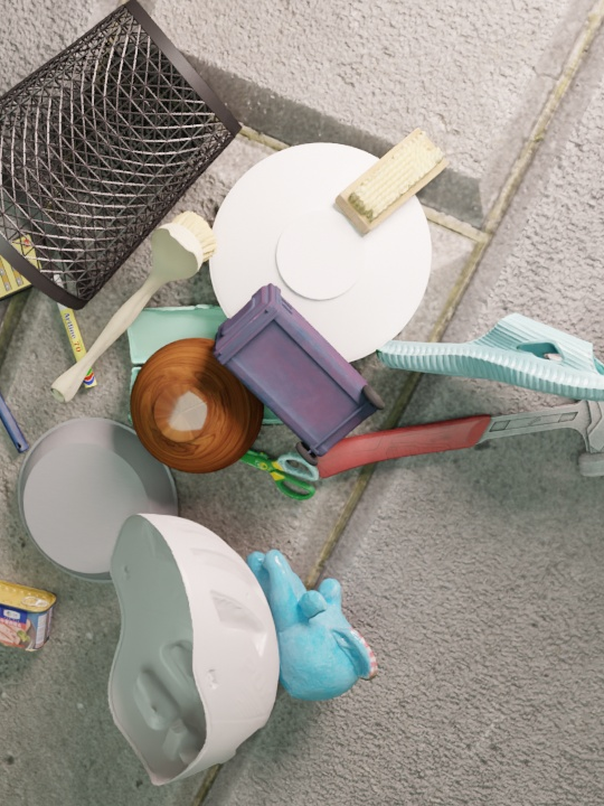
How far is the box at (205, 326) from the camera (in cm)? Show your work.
Opposite edges: (132, 371), (281, 423)
Physical size across the view ~ 17.3 cm
Size in the image = sqrt((281 - 132)**2 + (423 - 371)**2) = 158 px
Focal length ~ 1030 px
Depth = focal length * physical size / size in the image = 1030 * 17.3 / 158 = 112.8 cm
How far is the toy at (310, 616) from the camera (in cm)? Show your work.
Opposite edges: (276, 549), (317, 701)
Physical size across the view ~ 17.4 cm
Size in the image = sqrt((317 - 276)**2 + (701 - 549)**2) = 157 px
Depth = focal length * physical size / size in the image = 1030 * 17.4 / 157 = 114.2 cm
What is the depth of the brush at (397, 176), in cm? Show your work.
Opposite edges: (347, 219), (435, 144)
Physical size across the view ~ 11.5 cm
Size in the image = sqrt((435 - 347)**2 + (219 - 144)**2) = 116 px
Depth = focal length * physical size / size in the image = 1030 * 11.5 / 116 = 102.1 cm
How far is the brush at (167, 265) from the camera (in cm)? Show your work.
Opposite edges: (210, 224), (52, 384)
Physical size across the view ~ 23.9 cm
Size in the image = sqrt((210 - 52)**2 + (384 - 224)**2) = 225 px
Depth = focal length * physical size / size in the image = 1030 * 23.9 / 225 = 109.4 cm
